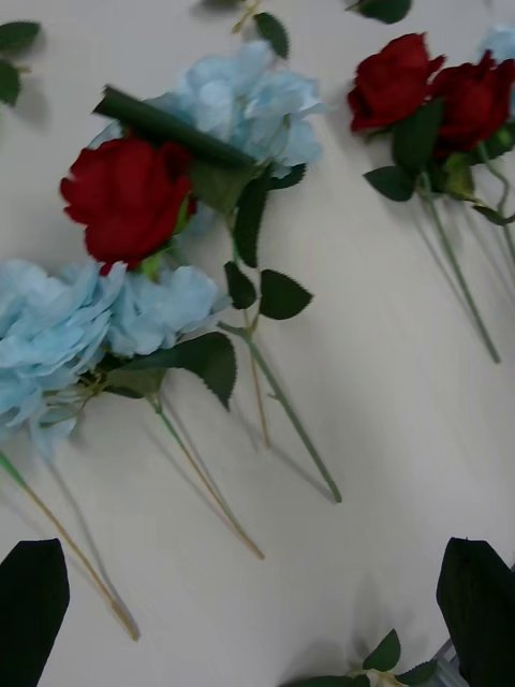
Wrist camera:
Q1. Which is at a greater distance from the camera, the spot at pixel [141, 305] or the spot at pixel [130, 447]?
A1. The spot at pixel [130, 447] is the farther one.

Q2. Range to the spot at pixel [142, 516]? Roughly is fine.
A2. 332mm from the camera.

Q3. What distance separates the spot at pixel [339, 377] from the camera? Roughly is fine.
A3. I'd say 401mm.

Q4. whats closer to the camera the spot at pixel [280, 380] or the spot at pixel [46, 456]
A4. The spot at pixel [46, 456] is in front.

